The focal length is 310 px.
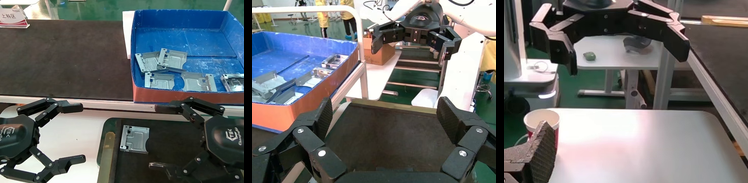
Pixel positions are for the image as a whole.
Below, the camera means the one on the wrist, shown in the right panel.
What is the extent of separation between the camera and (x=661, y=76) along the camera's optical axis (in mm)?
1283

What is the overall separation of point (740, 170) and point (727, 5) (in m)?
1.062

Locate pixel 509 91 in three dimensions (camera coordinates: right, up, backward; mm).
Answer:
(-868, -3, -2309)

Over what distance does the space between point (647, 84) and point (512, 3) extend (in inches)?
45.63

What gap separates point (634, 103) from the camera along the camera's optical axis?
165.4 cm

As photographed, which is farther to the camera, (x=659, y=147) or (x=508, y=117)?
(x=508, y=117)

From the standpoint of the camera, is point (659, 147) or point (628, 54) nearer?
point (659, 147)

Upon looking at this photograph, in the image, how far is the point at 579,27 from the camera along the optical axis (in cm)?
32.2

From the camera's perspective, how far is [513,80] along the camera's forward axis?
7.471 ft

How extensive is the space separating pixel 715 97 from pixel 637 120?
305 millimetres

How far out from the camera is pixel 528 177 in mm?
113

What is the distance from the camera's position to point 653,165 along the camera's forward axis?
0.764 meters

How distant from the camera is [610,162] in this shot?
0.775 metres

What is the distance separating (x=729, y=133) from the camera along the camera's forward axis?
91.2cm

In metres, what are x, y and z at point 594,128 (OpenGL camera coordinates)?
(-0.094, -0.111, -0.902)

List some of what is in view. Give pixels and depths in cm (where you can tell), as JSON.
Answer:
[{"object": "red paper cup", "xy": [541, 122]}, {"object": "white table", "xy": [648, 172], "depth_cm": 74.6}]

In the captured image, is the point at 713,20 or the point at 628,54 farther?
the point at 628,54

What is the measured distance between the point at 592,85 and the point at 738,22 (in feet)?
6.280
